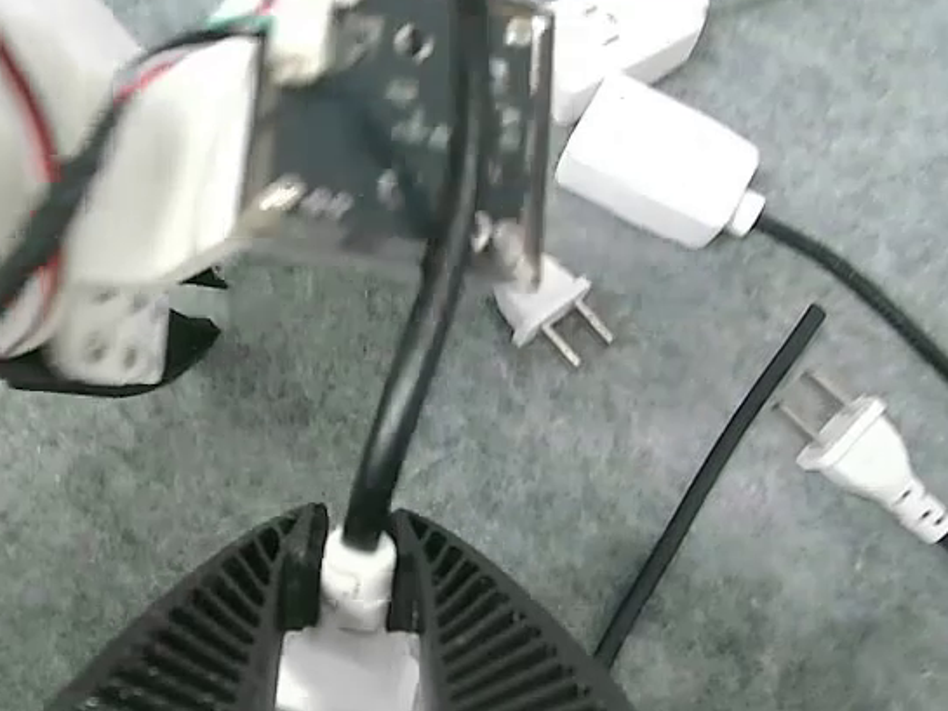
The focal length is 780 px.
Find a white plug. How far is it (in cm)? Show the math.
Location: (644, 157)
Edge pixels: (577, 123), (759, 214)
Apparent size = sqrt((759 - 577)^2 + (214 - 123)^2) = 203 px
Actual size ≈ 5.8 cm
Depth = focal length * actual size / apparent size = 780 * 5.8 / 203 = 22.3 cm
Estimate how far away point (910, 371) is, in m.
0.220
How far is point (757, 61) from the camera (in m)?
0.251
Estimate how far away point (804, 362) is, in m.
0.222
